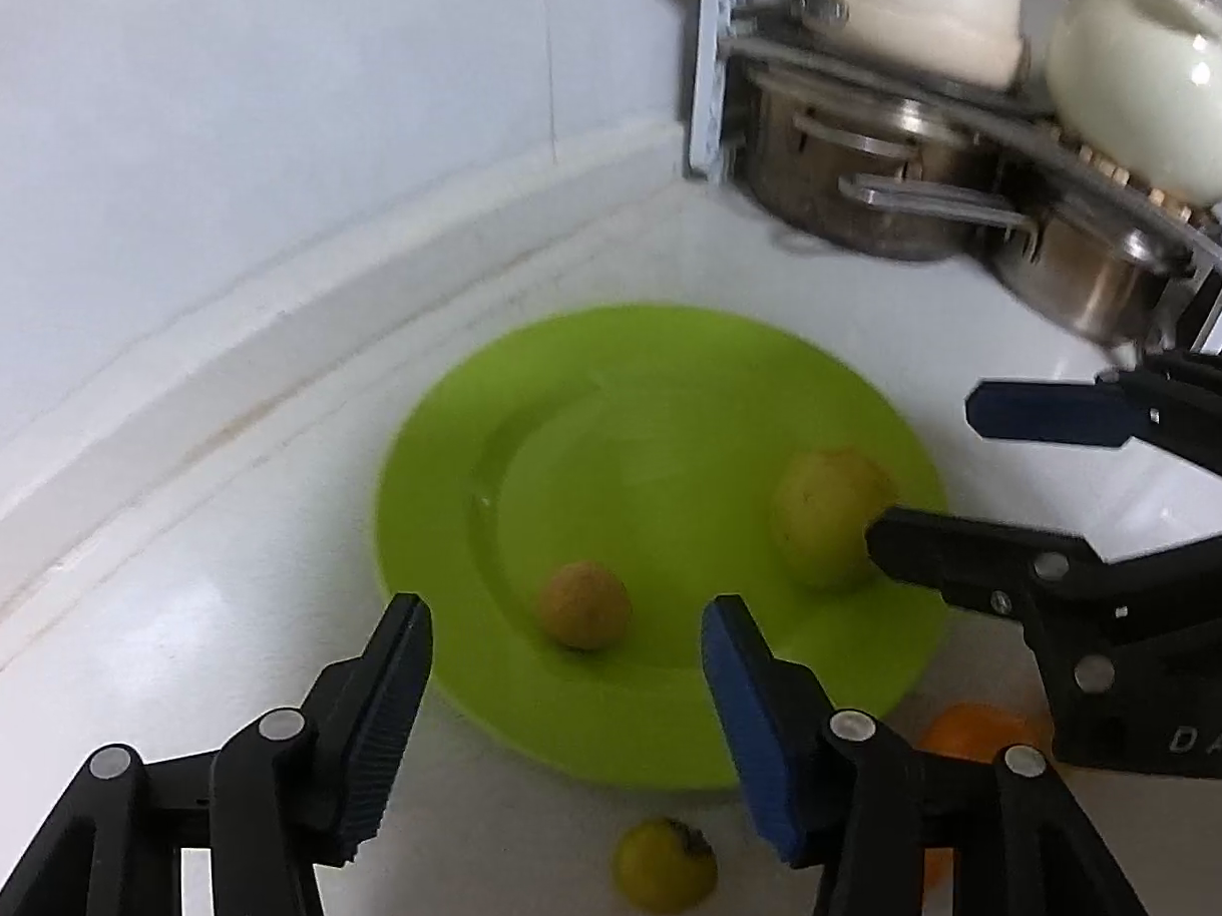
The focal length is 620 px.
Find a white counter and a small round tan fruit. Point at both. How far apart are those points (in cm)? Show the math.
White counter: at (103, 633), depth ≈ 19.6 cm
Small round tan fruit: at (586, 605), depth ≈ 18.1 cm
Gap in the image plane ≈ 20.3 cm
Depth gap = 19.6 - 18.1 = 1.5 cm
Total distance = √(gap in the image plane² + depth gap²) = √(20.3² + 1.5²) = 20.4 cm
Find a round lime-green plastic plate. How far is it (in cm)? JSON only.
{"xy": [655, 393], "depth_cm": 27.3}
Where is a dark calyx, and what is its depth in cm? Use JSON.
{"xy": [691, 838], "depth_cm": 13.8}
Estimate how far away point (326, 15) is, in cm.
20.4
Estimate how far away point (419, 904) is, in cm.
14.1
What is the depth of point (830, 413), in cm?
25.2
